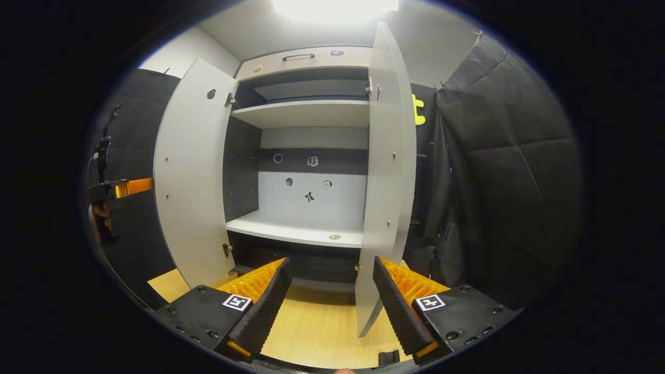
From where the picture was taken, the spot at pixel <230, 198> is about 19.2 in away.
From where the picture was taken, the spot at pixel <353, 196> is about 26.2 in away.
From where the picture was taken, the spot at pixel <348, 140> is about 25.0 in away.
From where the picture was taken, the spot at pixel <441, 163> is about 32.4 in away.
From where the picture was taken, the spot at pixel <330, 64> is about 13.5 in away.
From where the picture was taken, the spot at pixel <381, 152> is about 10.2 in away.
